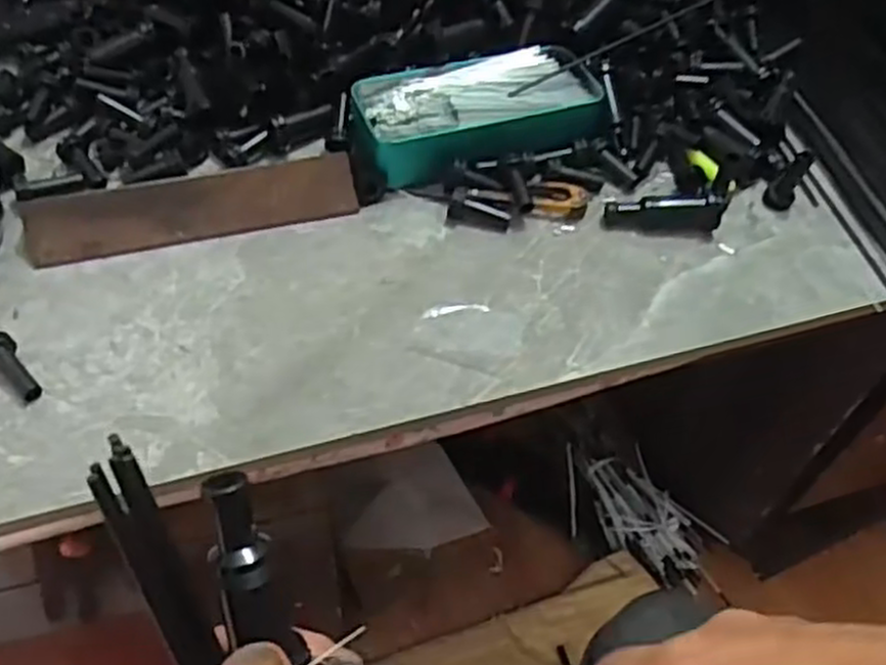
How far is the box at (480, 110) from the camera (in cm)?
51.2
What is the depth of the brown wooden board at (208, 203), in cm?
46.4
